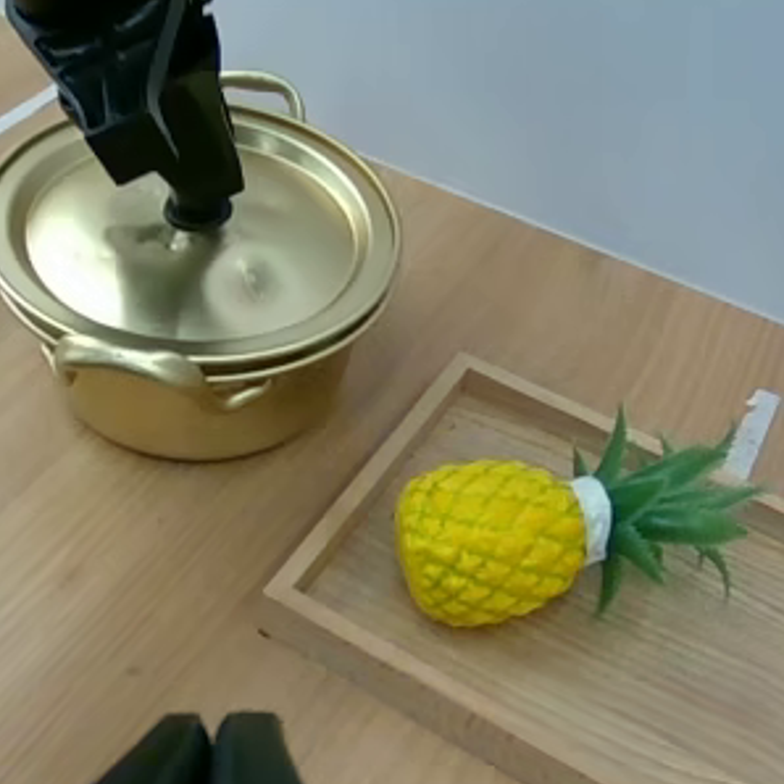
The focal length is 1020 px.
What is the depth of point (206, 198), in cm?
40.2
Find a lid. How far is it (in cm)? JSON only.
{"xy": [82, 248], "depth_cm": 40.7}
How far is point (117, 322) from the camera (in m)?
0.378
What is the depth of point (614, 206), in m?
0.544
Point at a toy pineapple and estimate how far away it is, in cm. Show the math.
Location: (498, 538)
Endpoints: (399, 540), (755, 487)
Span in pixels = sqrt((755 - 399)^2 + (540 - 487)^2) = 360 px
Physical span ≈ 13.0 cm
Depth = focal length * physical span / span in pixels = 1020 * 13.0 / 360 = 36.8 cm
